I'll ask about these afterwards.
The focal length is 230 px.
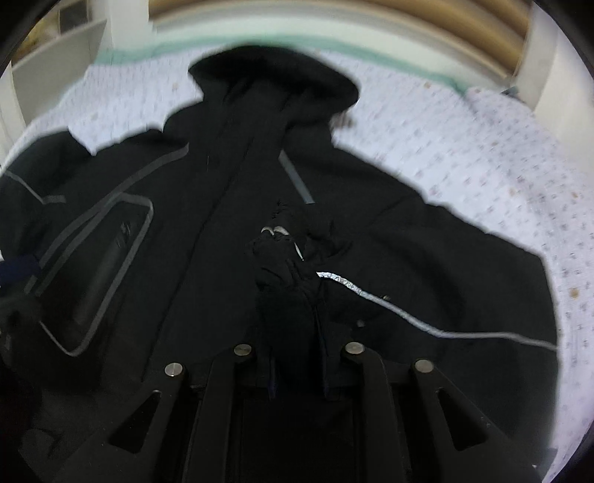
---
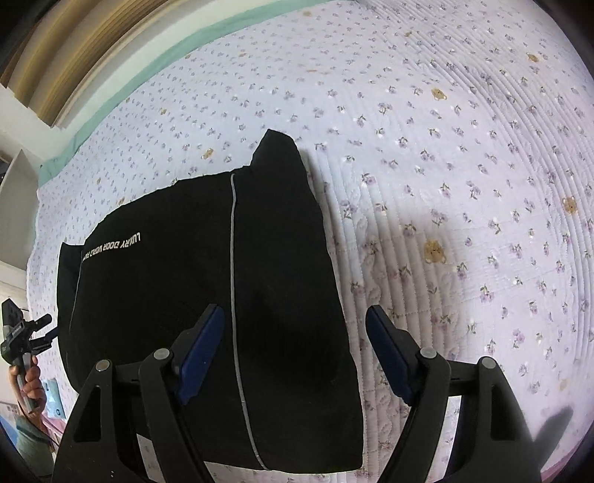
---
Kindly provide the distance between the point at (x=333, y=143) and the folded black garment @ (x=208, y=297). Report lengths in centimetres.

22.5 cm

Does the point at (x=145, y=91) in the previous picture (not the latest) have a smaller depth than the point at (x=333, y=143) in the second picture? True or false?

False

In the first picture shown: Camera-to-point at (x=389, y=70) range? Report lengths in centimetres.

48.0 cm

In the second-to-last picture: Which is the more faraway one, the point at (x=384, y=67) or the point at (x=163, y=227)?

The point at (x=384, y=67)

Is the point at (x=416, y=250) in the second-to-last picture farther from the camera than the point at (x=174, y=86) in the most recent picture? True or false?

False

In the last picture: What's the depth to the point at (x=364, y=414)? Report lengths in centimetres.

16.5 cm

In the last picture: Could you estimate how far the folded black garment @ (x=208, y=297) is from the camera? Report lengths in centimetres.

17.3 cm

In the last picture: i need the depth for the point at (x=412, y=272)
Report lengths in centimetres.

19.3 cm

